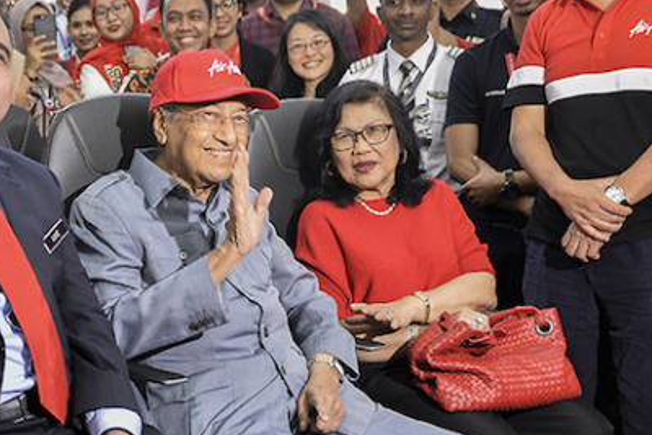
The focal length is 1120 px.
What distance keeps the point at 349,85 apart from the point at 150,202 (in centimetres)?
72

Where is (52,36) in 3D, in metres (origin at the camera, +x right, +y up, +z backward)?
(-1.24, 0.82, -5.07)

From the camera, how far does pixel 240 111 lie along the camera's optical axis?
260cm

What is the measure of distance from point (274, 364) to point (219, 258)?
0.31 metres

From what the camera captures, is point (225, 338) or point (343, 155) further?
point (343, 155)

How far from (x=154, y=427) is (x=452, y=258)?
1.03 m

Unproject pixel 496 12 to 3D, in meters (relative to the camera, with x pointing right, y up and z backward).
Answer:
(0.73, 0.89, -5.16)

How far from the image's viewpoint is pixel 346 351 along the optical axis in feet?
8.58

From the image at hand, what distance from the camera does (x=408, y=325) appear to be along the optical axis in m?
2.82

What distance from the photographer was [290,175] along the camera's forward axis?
10.2 ft

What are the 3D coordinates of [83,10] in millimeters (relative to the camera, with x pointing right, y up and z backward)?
(-1161, 990, -5363)

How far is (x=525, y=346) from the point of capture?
2687 millimetres

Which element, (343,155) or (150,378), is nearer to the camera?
(150,378)

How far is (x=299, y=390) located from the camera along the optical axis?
2515 millimetres

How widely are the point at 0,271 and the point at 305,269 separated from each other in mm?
915

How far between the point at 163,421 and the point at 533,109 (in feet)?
4.35

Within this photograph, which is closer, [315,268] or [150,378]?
[150,378]

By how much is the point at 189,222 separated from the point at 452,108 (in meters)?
1.36

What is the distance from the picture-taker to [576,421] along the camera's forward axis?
2666 mm

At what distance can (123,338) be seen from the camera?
2313 millimetres

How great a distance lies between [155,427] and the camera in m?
2.33
